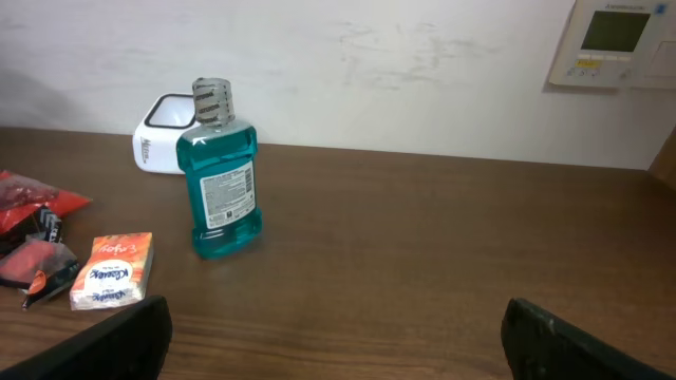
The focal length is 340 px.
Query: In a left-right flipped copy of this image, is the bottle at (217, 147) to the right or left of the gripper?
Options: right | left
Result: right
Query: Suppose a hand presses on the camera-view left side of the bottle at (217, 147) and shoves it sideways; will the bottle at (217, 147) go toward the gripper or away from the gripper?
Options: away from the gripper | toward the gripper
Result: toward the gripper
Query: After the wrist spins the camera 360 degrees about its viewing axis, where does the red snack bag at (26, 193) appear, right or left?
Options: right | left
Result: left
